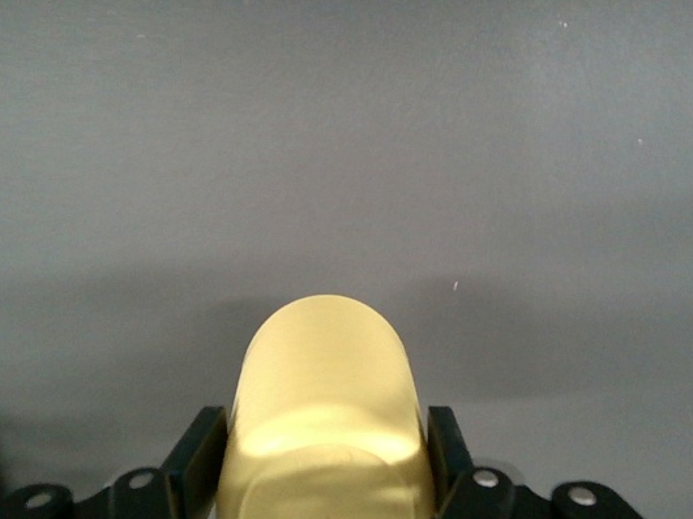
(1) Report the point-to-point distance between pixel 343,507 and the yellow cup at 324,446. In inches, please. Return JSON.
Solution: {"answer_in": 0.7}
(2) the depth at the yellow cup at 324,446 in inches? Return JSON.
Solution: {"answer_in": 4.8}
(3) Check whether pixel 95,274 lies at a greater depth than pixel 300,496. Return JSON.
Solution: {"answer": true}
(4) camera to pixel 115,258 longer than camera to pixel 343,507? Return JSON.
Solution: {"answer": true}
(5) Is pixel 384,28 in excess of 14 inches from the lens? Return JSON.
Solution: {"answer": false}
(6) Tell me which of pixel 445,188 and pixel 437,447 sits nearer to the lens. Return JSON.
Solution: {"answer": "pixel 437,447"}
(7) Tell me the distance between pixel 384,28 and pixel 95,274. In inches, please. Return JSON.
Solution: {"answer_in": 8.9}
